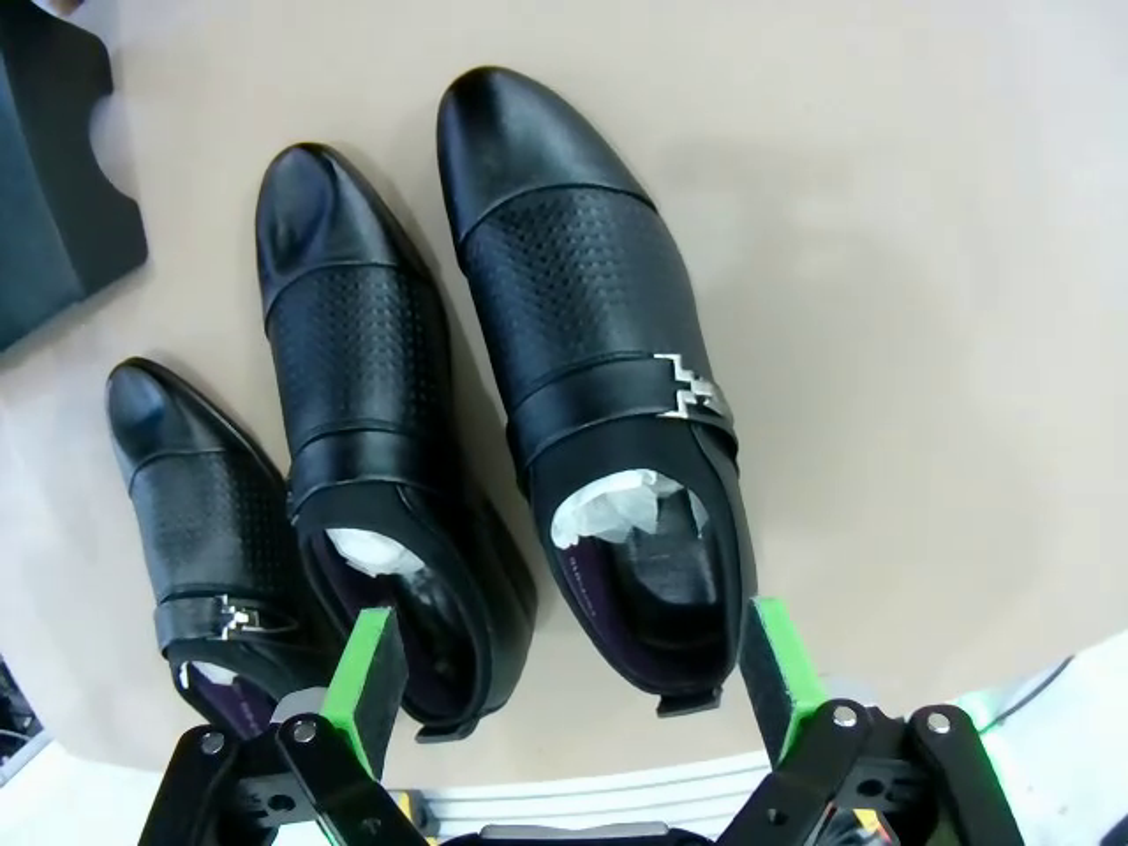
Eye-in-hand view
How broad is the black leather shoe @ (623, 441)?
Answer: 7.7 centimetres.
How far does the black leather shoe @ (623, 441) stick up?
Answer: 9.4 centimetres.
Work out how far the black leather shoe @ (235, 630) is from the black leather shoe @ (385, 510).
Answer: 13.6 centimetres.
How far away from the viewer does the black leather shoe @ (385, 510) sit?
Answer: 22.8 centimetres.
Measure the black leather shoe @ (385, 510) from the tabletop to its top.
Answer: 9.6 centimetres.
